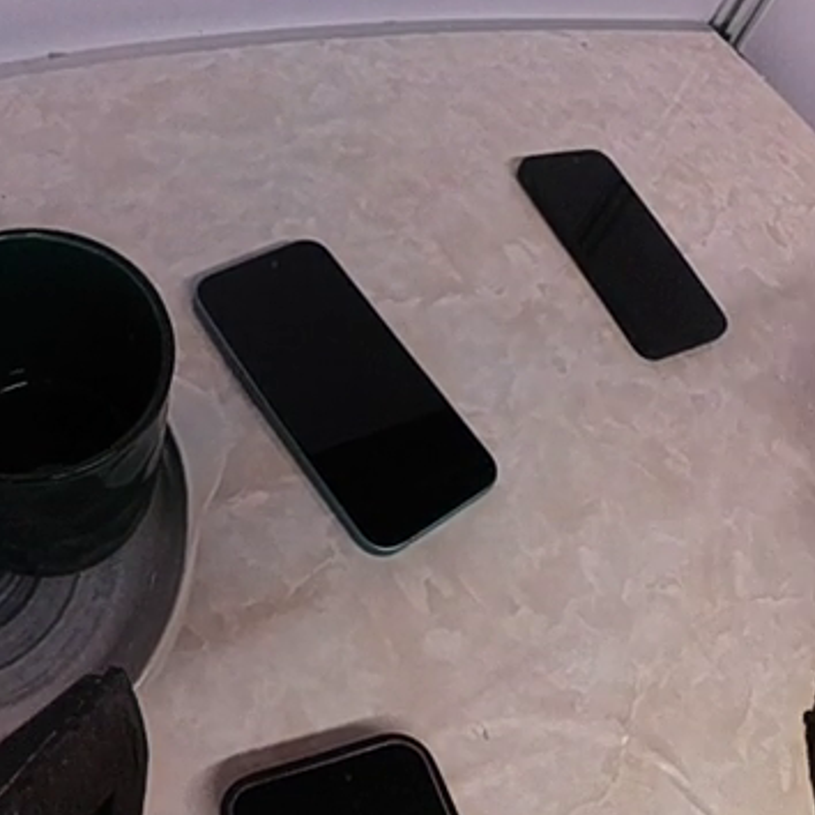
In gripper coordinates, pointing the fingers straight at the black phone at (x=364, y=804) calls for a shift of 33 mm to the left and 161 mm down.
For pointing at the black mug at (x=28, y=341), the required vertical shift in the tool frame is down.
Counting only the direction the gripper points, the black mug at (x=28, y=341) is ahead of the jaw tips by 163 mm.
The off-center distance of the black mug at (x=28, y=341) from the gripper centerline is 150 mm to the left.
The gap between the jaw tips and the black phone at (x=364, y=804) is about 183 mm.
